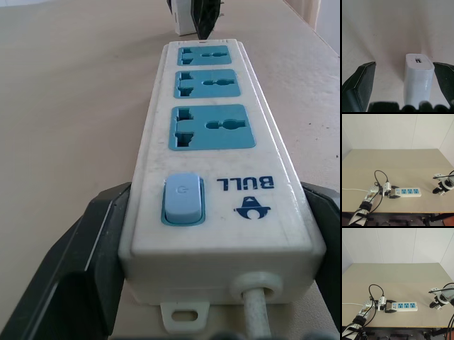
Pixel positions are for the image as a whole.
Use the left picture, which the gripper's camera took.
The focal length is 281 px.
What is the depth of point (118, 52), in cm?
28.9
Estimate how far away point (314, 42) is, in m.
0.272
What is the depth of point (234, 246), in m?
0.074
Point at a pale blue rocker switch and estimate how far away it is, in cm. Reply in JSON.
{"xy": [183, 198], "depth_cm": 8.3}
